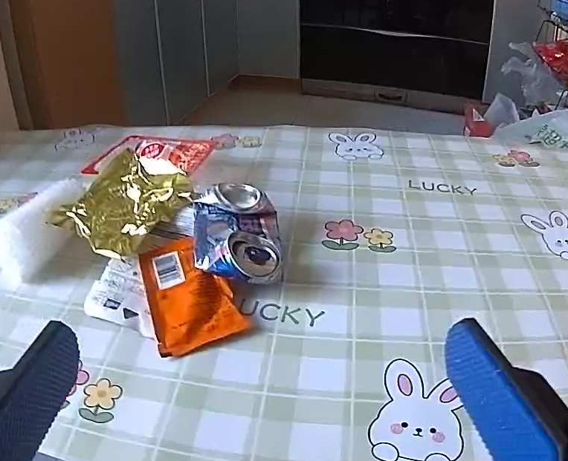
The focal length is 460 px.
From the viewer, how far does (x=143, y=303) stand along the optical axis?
39.3 centimetres

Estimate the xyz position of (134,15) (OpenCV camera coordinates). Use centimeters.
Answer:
(-47.7, -68.5, 129.1)

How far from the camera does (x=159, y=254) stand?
42.2 centimetres

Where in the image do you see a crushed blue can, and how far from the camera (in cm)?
(240, 234), 41.2 cm

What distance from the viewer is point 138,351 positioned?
356mm

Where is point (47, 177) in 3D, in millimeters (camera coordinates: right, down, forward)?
(-343, -73, 599)

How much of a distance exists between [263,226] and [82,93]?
0.82 meters

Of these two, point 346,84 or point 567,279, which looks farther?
point 346,84

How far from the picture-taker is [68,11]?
2.950 ft

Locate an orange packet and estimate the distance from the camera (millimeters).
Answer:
(188, 298), 387 millimeters

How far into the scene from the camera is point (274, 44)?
211.4 centimetres

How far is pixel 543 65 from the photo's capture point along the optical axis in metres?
1.37

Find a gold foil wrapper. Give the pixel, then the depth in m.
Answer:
(125, 205), 0.449 m

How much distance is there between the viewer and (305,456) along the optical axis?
285 mm

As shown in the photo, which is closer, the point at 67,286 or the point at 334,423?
the point at 334,423

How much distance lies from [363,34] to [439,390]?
6.427ft

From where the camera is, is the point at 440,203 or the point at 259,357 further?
the point at 440,203

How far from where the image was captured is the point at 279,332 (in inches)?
14.86

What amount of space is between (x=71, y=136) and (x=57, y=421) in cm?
56.3

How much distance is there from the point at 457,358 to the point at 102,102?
1186 mm

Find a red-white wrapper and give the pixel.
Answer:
[158,153]

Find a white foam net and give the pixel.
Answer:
(32,238)
